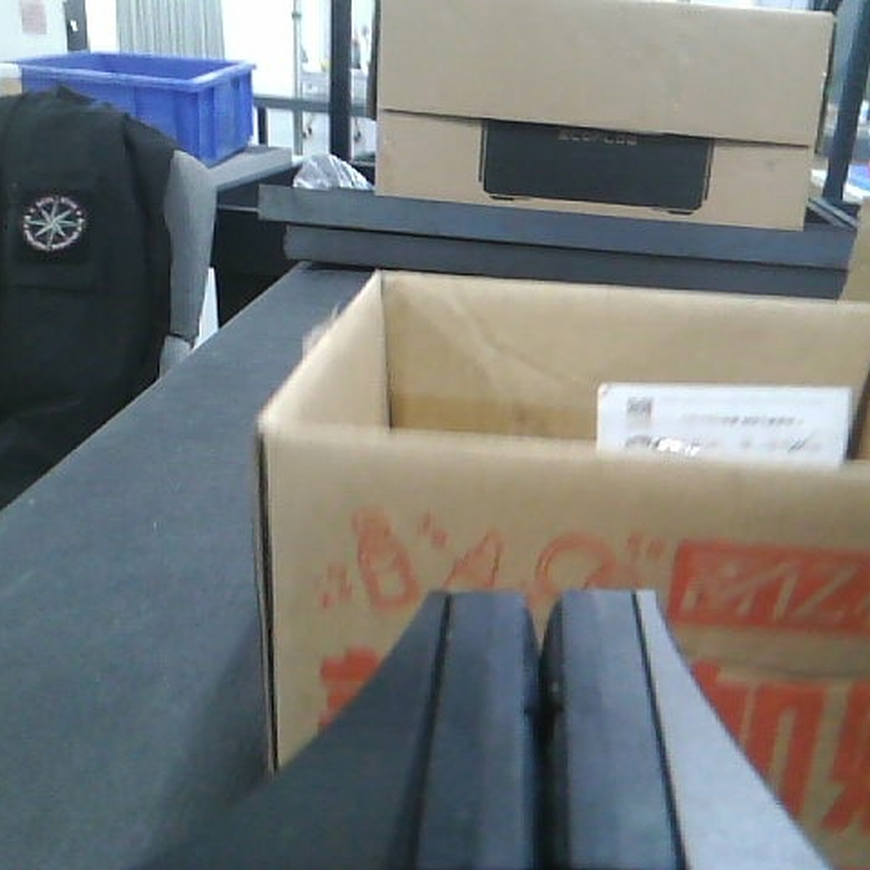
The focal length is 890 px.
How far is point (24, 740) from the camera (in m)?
0.319
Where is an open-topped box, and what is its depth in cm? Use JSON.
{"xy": [689, 600], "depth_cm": 21.4}
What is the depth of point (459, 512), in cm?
20.7
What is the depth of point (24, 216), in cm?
104.9
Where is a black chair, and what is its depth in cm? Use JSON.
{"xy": [73, 272], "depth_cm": 107.1}
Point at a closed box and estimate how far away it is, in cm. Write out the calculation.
Pixel: (599, 109)
Opposite edges: (378, 89), (817, 122)
Span in pixels = √((817 − 378)² + (122 − 89)²) = 440 px
Physical span ≈ 45.6 cm
Depth = focal length × physical span ÷ span in pixels = 890 × 45.6 ÷ 440 = 92.2 cm
